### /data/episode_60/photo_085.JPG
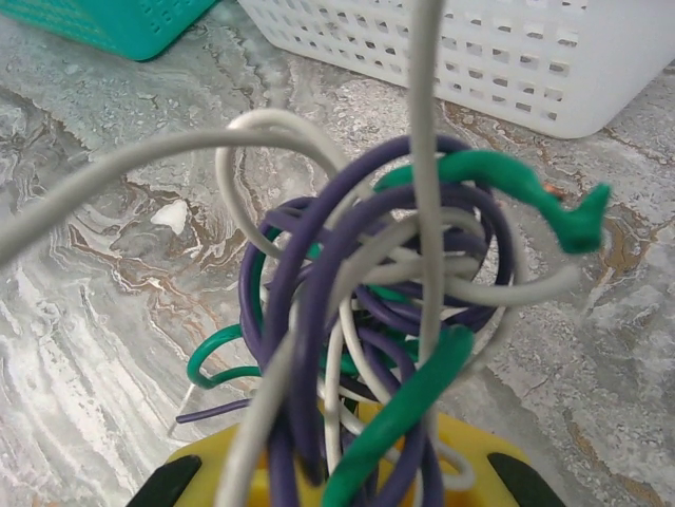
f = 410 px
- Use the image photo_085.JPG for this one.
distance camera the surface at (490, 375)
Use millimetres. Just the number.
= 143
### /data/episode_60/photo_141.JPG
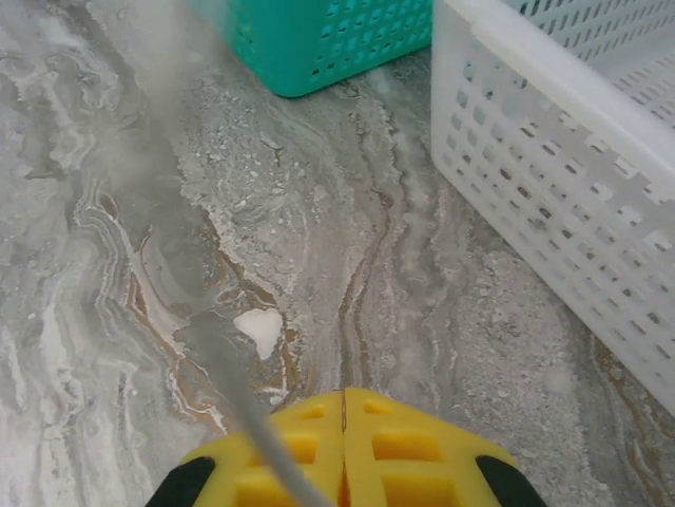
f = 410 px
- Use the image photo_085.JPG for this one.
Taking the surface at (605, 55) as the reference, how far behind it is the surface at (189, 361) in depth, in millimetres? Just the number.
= 32
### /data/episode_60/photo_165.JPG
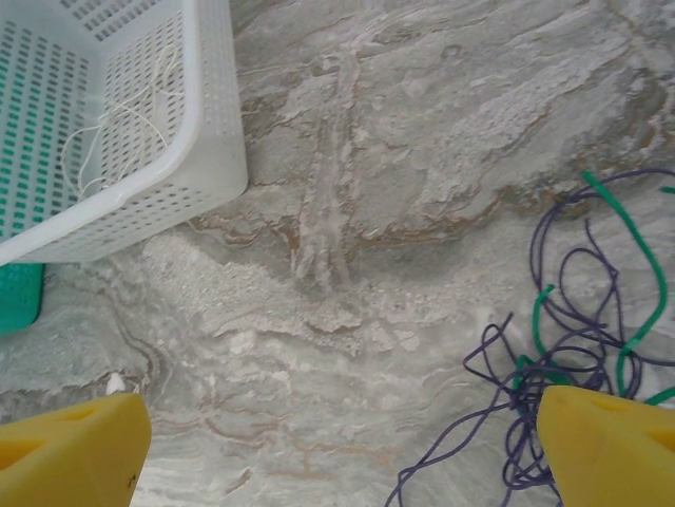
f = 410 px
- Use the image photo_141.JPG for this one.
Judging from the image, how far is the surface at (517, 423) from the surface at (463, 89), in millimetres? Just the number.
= 132
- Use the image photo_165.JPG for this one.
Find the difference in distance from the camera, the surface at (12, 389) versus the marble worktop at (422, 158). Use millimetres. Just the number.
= 118
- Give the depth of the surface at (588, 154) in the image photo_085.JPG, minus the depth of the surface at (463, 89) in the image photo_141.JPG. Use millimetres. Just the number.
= 24
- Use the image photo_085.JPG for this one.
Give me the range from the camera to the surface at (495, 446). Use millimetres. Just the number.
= 65
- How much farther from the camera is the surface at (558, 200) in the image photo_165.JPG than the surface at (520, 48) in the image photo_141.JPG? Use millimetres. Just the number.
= 128
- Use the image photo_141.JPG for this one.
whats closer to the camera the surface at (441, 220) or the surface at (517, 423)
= surface at (517, 423)
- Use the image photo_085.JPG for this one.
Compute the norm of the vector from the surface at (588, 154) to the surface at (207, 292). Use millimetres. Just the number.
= 178
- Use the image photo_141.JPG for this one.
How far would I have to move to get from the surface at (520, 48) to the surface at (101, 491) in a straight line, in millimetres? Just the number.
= 186
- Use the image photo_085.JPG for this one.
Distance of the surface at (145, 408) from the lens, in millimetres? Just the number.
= 160
